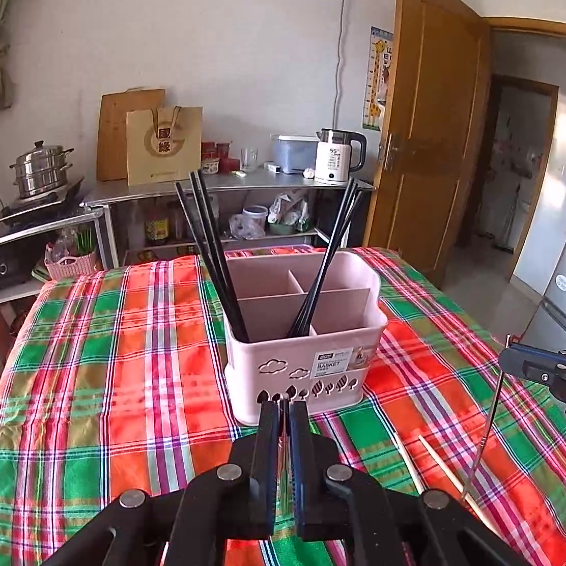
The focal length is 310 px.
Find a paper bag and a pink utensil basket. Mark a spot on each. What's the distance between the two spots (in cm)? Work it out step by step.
Paper bag: at (163, 139), depth ~ 101.4 cm
Pink utensil basket: at (321, 369), depth ~ 29.5 cm
Gap in the image plane ~ 95.2 cm
Depth gap = 101.4 - 29.5 = 71.9 cm
Straight-line distance = sqrt(gap in the image plane**2 + depth gap**2) = sqrt(95.2**2 + 71.9**2) = 119.3 cm
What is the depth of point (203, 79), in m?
1.097
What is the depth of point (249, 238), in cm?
151.6
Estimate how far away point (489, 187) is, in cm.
270.2
